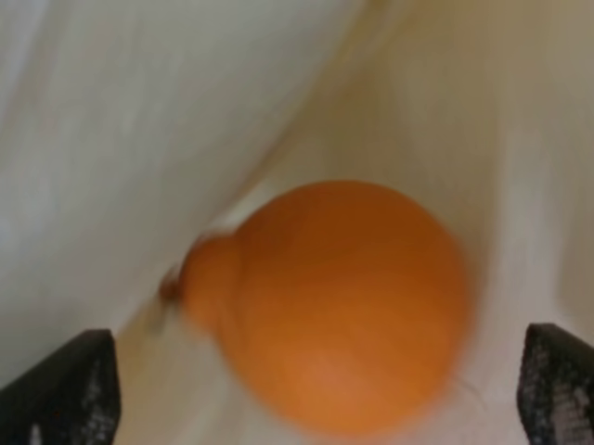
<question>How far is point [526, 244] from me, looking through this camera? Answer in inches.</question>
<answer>Its depth is about 8.2 inches.</answer>
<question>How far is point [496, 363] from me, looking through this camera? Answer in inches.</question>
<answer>Its depth is about 8.3 inches.</answer>
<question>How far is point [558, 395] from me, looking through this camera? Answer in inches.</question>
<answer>Its depth is about 4.1 inches.</answer>
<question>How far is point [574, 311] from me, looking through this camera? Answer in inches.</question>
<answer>Its depth is about 7.9 inches.</answer>
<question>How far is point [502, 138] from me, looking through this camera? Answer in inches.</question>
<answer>Its depth is about 8.3 inches.</answer>
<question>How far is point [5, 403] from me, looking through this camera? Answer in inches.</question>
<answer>Its depth is about 3.4 inches.</answer>
